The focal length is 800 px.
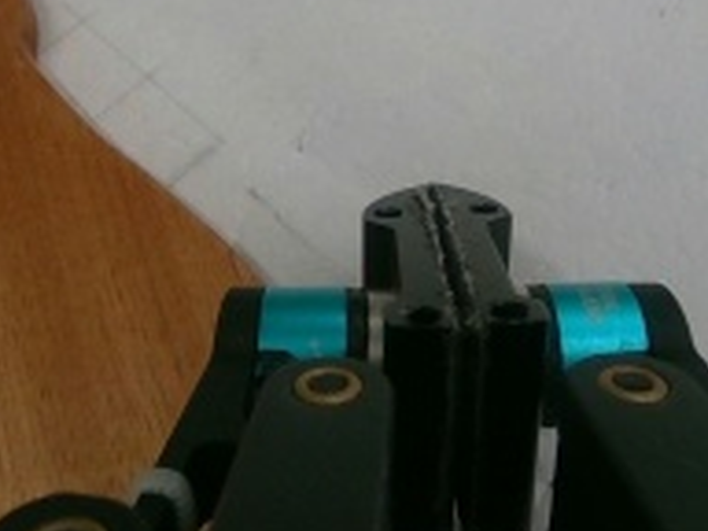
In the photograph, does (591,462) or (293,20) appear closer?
(591,462)

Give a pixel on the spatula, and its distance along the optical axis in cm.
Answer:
(5,337), 11.1 cm

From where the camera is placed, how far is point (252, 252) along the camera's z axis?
11.8 cm

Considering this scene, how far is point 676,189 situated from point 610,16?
3.4 centimetres

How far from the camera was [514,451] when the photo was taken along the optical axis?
75 millimetres

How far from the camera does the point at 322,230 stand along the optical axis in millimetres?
118

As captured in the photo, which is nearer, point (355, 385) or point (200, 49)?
point (355, 385)

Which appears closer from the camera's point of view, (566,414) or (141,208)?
(566,414)

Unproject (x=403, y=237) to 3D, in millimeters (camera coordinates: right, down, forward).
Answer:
(5, -3, 88)

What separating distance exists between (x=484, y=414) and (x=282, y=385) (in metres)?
0.020

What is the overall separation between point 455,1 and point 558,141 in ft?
0.107

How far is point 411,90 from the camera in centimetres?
12.7

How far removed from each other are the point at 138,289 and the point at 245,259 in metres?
0.016

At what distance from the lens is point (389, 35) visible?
5.22 inches

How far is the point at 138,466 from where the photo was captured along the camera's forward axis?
91mm

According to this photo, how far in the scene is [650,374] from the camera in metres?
0.069

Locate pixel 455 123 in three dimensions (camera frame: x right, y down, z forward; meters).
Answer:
(0.016, -0.022, 0.124)

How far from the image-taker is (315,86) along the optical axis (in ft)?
0.425
